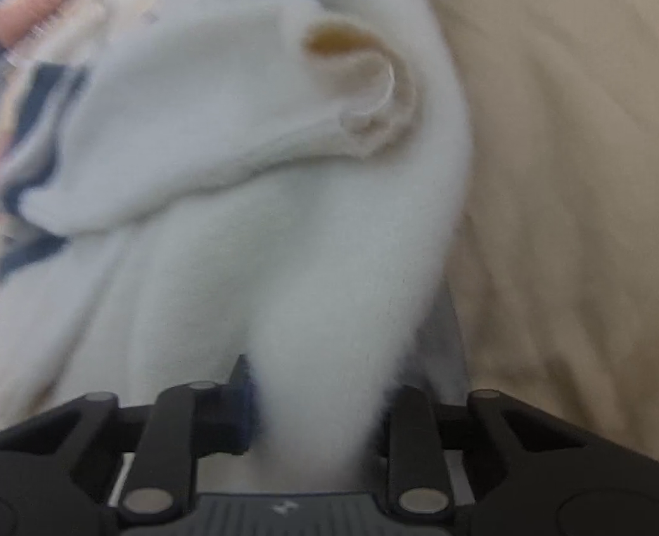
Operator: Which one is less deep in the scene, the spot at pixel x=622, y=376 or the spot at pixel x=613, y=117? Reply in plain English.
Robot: That's the spot at pixel x=622, y=376.
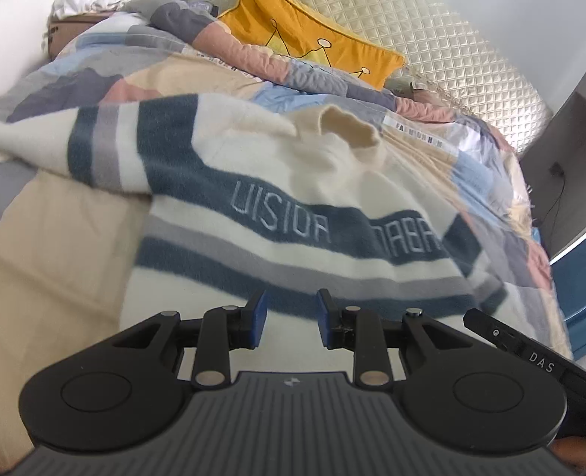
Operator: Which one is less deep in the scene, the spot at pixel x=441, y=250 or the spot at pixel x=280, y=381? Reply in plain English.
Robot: That's the spot at pixel x=280, y=381.
